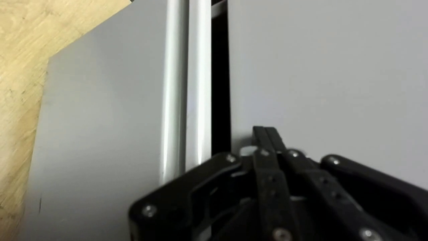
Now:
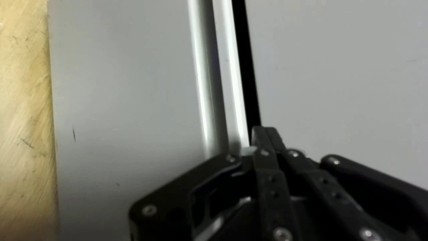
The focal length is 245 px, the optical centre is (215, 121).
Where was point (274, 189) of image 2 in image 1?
on the gripper
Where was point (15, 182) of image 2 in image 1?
out of view
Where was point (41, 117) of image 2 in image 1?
[20, 174]
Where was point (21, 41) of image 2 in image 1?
[17, 94]
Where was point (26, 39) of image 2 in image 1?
[23, 92]
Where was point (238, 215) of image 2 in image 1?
on the gripper
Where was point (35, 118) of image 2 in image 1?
[13, 175]
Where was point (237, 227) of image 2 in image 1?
on the gripper
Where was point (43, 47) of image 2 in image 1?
[39, 99]
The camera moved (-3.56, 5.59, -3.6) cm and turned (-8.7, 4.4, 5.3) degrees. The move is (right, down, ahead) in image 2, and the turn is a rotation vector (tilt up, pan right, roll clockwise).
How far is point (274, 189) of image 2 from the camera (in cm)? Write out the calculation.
In image 1: it moves with the camera, so can't triangulate
Depth by eye ≈ 9.4 cm
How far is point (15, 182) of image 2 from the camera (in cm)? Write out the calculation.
In image 1: out of view, so can't triangulate
Depth by eye ≈ 34.0 cm
